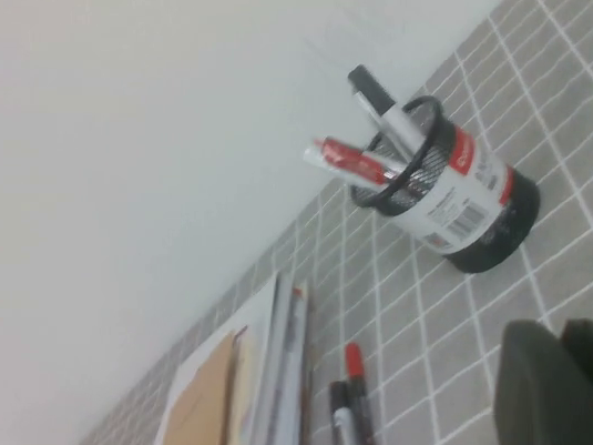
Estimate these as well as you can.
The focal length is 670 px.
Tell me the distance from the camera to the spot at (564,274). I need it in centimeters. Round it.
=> About 41 cm
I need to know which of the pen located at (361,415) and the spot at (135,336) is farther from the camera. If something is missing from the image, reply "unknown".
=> The spot at (135,336)
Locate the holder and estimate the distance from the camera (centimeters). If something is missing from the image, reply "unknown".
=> (455,199), 44 cm
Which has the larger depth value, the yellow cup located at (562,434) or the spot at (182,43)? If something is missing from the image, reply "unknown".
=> unknown
